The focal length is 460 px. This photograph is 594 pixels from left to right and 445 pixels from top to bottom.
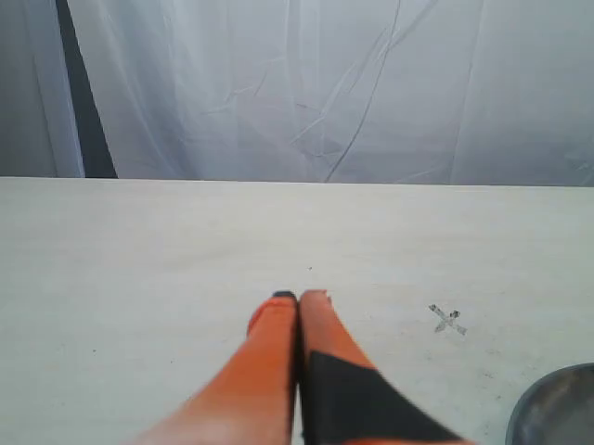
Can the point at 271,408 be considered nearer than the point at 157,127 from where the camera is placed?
Yes

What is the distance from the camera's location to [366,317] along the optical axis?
16.90 inches

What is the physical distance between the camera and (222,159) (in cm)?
83.0

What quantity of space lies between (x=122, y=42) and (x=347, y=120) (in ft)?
1.306

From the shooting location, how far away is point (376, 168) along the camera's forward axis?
0.849 m

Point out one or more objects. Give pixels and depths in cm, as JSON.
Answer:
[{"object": "plate", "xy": [554, 408], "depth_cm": 32.9}]

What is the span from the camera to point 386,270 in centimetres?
50.2

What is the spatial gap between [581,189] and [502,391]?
1.652ft

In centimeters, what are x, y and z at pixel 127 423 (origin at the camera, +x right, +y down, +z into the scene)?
(-11.6, 15.3, 31.9)

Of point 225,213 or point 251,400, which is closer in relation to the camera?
point 251,400

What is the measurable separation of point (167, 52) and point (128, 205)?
28.4cm

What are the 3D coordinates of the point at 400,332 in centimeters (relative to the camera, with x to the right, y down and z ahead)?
(9.5, 11.8, 41.3)

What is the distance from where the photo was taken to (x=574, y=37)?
75.7 centimetres

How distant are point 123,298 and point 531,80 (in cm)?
72.8

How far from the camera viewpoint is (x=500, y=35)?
29.55 inches

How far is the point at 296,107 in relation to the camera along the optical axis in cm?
79.0

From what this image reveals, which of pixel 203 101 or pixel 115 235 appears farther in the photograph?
pixel 203 101

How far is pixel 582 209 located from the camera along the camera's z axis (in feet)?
2.182
